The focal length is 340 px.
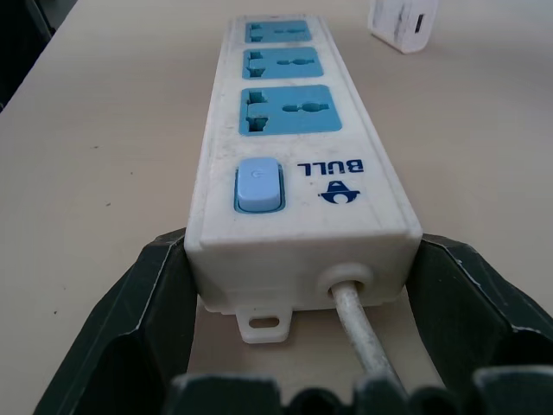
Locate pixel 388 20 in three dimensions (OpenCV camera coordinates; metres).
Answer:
(0.082, -0.132, 0.239)

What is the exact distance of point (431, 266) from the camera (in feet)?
0.257

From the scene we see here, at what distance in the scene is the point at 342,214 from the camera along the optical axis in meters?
0.080

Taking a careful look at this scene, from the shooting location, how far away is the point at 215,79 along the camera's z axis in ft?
0.437

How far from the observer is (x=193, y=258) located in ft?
0.260

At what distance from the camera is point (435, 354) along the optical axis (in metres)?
0.076

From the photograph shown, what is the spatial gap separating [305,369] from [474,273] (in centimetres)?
5.4

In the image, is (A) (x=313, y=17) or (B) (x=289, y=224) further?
(A) (x=313, y=17)

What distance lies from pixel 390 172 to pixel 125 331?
0.071m

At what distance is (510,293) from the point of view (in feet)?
0.211

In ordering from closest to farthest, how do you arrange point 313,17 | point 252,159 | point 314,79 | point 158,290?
point 158,290, point 252,159, point 314,79, point 313,17

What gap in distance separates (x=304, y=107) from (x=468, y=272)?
0.078m

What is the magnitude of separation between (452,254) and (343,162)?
0.036 m

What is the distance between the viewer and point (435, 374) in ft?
0.310

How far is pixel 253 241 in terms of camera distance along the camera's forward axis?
7.7cm

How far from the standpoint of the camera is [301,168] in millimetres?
93

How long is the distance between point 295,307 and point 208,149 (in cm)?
5.1

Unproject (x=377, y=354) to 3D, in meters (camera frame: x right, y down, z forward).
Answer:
(0.021, 0.030, 0.068)

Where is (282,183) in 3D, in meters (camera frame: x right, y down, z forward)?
(0.003, -0.006, 0.088)

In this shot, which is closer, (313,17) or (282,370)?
(282,370)

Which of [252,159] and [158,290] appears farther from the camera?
[252,159]

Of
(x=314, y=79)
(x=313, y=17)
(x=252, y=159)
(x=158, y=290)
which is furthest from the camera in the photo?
(x=313, y=17)

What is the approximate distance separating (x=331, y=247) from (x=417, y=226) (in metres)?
0.020
